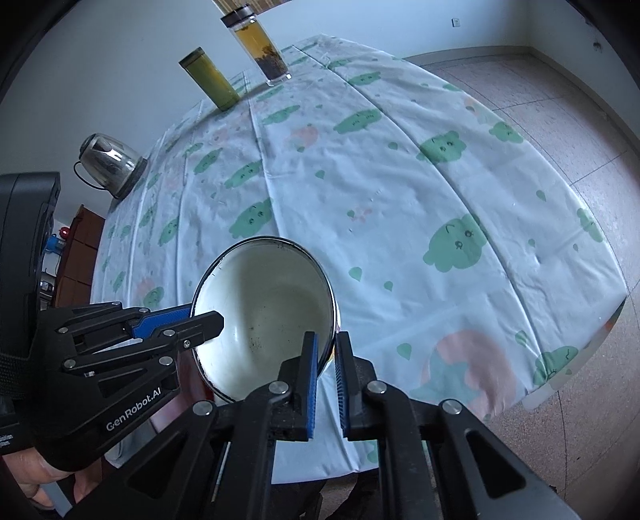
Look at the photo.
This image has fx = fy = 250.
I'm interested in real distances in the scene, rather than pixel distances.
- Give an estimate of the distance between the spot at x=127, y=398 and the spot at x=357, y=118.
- ~360 mm
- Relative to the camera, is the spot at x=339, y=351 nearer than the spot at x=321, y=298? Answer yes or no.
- Yes
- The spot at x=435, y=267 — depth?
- ~190 mm
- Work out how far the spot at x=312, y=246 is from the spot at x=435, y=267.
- ~117 mm
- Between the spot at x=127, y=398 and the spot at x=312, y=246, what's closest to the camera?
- The spot at x=127, y=398
